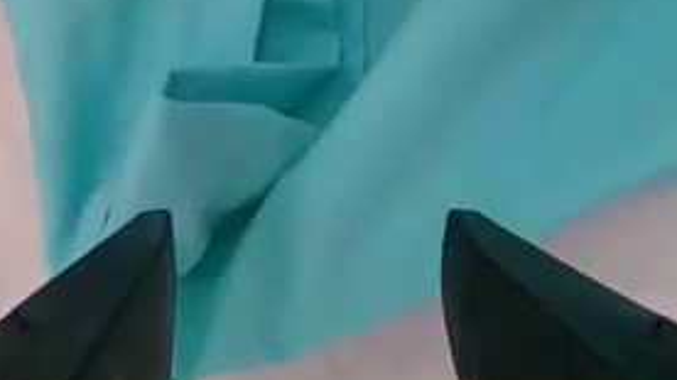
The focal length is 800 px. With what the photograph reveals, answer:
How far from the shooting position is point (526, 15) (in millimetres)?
157

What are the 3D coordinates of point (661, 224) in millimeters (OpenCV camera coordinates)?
(69, 7, 184)

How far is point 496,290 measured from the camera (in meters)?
0.091

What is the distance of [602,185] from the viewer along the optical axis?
0.547ft

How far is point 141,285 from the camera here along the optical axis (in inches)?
3.17

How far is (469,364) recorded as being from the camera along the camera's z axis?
0.325 ft

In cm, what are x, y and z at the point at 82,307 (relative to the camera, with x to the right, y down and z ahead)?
(-2.4, 1.1, 7.4)

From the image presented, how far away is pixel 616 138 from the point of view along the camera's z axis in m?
0.165

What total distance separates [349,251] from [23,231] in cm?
10.5

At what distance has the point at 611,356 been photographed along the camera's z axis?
7.2 cm

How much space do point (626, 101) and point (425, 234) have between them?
0.047 metres

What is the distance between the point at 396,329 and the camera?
7.84 inches

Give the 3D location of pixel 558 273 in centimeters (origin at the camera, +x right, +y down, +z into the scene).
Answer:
(2.3, 0.9, 9.1)

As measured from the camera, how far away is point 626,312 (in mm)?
82

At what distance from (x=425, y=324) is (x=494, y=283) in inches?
4.26
